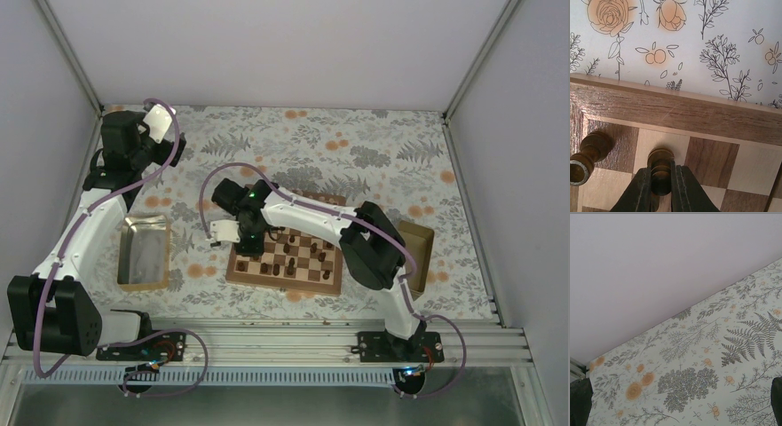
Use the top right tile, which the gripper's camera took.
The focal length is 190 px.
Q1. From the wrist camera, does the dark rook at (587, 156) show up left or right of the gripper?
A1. left

